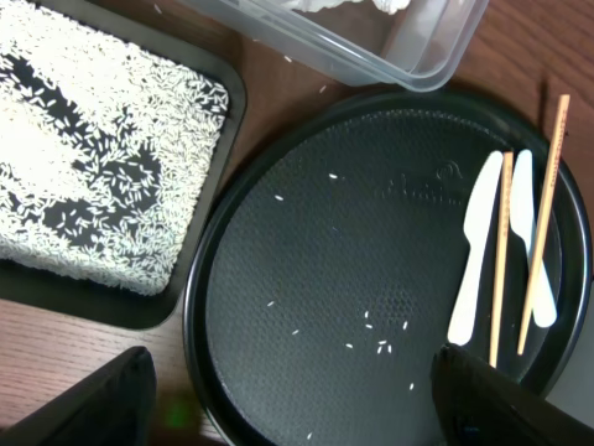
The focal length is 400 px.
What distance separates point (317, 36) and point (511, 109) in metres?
0.21

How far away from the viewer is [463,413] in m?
0.08

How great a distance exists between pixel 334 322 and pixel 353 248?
66mm

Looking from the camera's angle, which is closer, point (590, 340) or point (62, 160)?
point (62, 160)

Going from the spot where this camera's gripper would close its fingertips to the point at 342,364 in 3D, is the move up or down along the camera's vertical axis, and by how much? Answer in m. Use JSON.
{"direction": "down", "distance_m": 0.090}

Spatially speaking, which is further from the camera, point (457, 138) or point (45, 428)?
point (457, 138)

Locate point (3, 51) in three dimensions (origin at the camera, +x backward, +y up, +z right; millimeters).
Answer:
(-249, 108, -185)

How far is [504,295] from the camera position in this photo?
1.213ft

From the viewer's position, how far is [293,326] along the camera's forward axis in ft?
1.09

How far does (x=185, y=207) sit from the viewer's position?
294 millimetres

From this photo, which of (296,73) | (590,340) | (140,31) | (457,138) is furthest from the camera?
(590,340)

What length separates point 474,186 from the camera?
340 millimetres

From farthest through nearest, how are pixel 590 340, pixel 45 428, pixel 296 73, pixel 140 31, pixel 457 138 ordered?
pixel 590 340 → pixel 457 138 → pixel 296 73 → pixel 140 31 → pixel 45 428

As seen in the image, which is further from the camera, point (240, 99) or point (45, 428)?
point (240, 99)

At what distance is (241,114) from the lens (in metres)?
0.29

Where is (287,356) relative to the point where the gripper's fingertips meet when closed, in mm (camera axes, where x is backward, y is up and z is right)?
(-242, -78, -6)

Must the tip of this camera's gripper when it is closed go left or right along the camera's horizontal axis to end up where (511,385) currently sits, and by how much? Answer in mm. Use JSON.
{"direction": "right", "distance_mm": 39}

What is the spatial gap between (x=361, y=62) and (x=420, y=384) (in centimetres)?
29.5

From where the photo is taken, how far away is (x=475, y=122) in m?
0.32

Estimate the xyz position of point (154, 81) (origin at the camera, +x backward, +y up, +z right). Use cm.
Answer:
(-27.1, 9.6, -9.7)

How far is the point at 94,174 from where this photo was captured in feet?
0.90

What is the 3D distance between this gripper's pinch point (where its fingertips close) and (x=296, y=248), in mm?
224

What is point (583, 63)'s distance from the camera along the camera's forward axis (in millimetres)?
340

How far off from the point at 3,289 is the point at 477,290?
0.37 metres

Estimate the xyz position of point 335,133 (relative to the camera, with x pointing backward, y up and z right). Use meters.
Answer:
(-0.303, 0.067, 0.029)

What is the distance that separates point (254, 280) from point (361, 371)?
131mm

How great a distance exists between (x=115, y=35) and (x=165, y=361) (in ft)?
0.79
